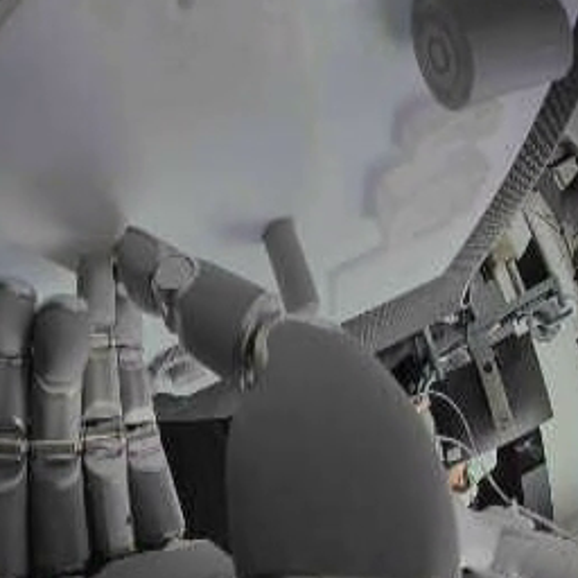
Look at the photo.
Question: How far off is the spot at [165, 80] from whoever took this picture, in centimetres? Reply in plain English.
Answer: That's 7.6 centimeters.

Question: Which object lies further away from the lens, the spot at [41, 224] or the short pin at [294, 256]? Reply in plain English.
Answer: My answer is the short pin at [294, 256].

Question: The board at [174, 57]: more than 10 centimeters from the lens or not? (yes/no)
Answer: No

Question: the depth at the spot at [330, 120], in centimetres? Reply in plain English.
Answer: Around 12.3 centimeters.

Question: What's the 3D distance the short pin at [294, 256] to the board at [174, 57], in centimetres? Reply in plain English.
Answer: Around 8.4 centimeters, point to point.

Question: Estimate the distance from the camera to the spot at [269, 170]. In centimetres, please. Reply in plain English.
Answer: Depth: 12.5 centimeters.

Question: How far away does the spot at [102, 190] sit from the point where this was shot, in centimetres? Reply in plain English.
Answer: The depth is 8.8 centimeters.

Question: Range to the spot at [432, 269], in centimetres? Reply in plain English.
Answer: That's 36.0 centimeters.

